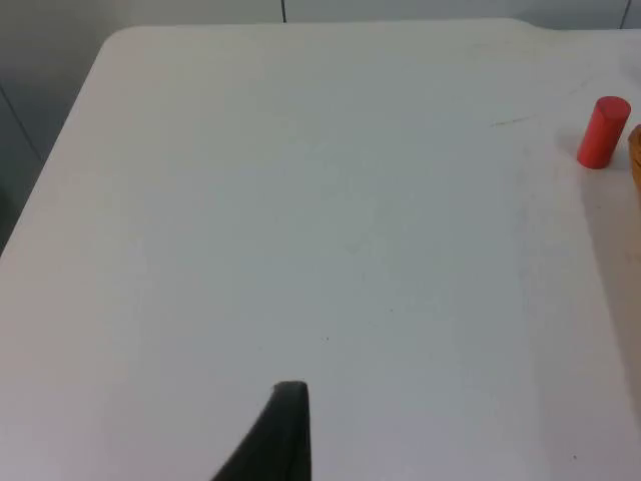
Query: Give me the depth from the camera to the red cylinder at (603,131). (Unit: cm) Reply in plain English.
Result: Approximately 54.6 centimeters.
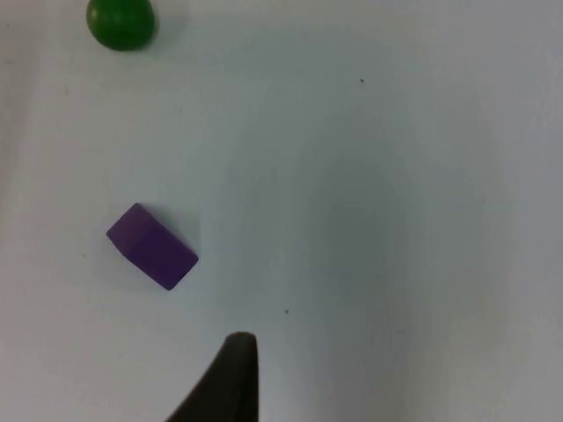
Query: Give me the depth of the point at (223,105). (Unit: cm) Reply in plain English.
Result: Approximately 38.5 centimeters.
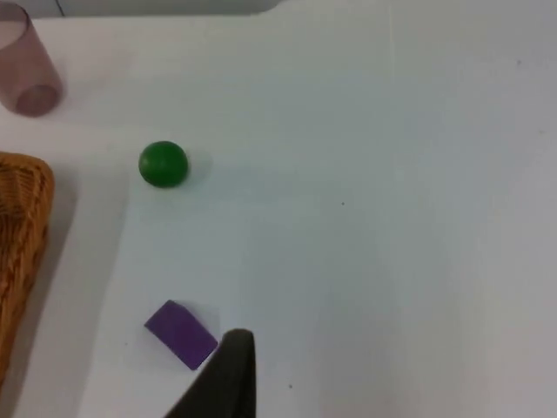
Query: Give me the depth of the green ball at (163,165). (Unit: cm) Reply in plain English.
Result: Approximately 48.8 centimeters.
